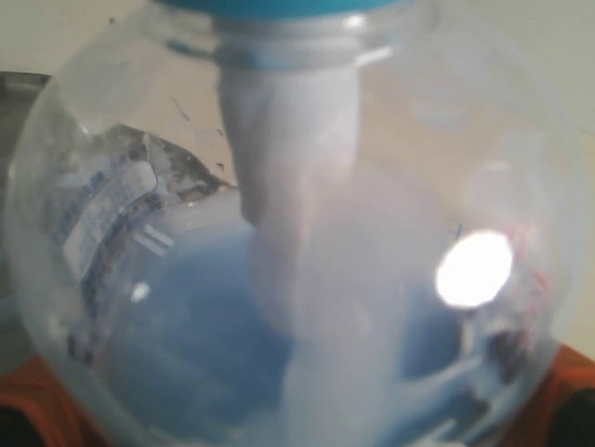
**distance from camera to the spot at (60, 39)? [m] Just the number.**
0.362

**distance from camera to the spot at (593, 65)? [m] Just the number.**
0.404

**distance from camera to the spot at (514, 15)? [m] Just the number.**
0.406

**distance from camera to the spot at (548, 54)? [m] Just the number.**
0.414

